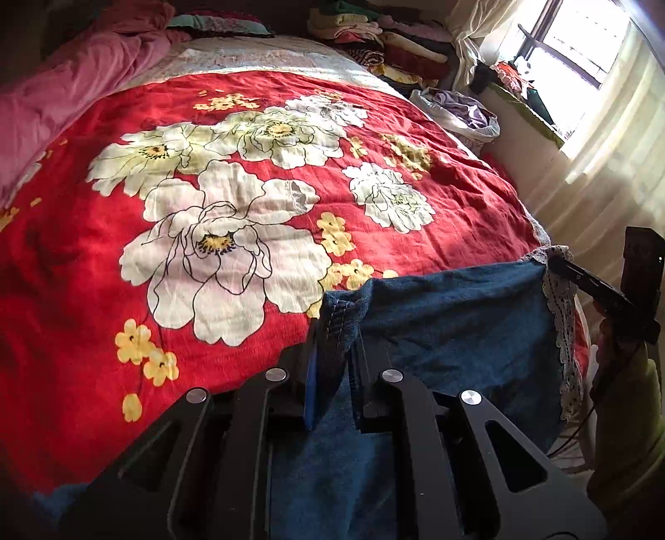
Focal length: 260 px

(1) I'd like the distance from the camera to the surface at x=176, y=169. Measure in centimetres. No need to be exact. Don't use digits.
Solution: nineteen centimetres
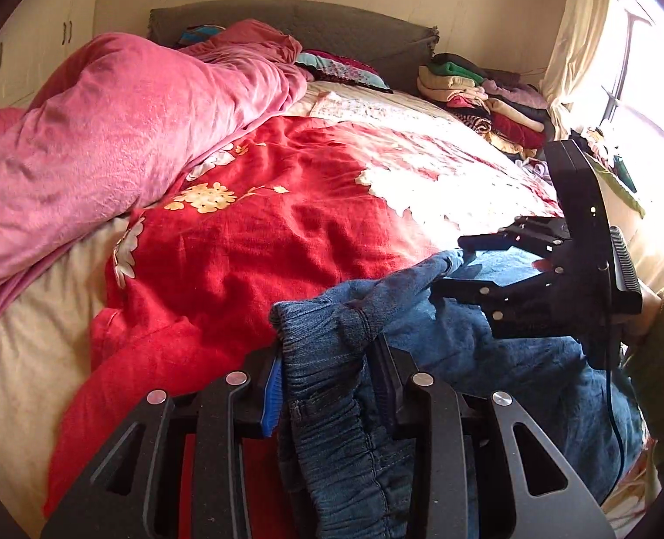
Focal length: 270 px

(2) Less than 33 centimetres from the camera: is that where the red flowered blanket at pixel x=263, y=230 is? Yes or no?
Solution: yes
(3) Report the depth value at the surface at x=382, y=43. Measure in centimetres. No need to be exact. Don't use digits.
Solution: one hundred thirty-six centimetres
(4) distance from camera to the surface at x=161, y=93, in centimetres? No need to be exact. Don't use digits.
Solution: nineteen centimetres
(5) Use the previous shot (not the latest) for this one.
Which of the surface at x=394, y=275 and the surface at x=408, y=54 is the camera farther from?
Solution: the surface at x=408, y=54
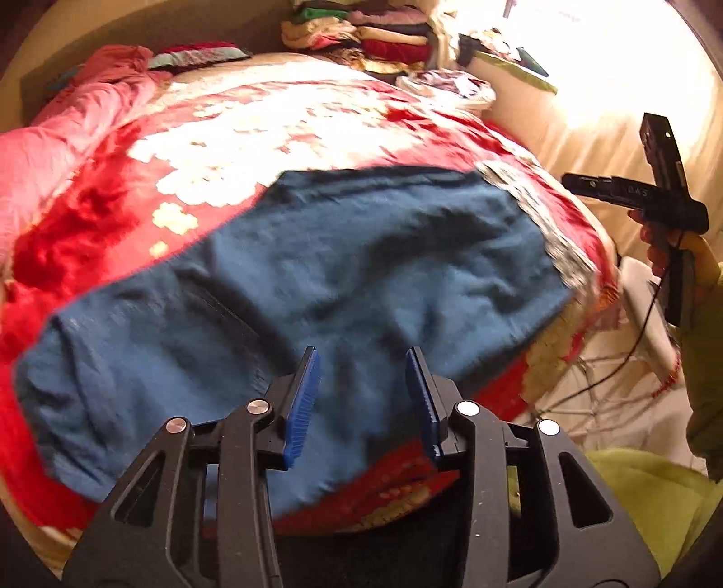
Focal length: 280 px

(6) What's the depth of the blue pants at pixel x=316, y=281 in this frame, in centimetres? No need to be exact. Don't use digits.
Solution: seventeen centimetres
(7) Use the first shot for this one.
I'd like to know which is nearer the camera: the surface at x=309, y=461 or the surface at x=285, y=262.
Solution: the surface at x=309, y=461
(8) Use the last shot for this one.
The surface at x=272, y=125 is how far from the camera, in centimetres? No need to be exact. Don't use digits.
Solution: thirty-four centimetres
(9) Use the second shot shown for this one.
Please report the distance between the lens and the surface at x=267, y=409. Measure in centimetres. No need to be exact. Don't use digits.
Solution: seven centimetres
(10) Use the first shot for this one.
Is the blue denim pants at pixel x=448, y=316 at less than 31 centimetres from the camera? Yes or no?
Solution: yes
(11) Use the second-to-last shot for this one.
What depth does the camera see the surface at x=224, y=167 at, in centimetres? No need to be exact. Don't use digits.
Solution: thirty-two centimetres
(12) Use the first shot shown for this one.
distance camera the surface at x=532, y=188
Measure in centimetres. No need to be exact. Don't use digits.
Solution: one hundred fourteen centimetres
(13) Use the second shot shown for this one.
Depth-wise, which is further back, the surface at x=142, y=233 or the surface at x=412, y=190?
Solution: the surface at x=412, y=190
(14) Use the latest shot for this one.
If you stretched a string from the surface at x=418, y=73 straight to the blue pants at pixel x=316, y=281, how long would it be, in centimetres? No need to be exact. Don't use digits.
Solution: one hundred ninety-two centimetres
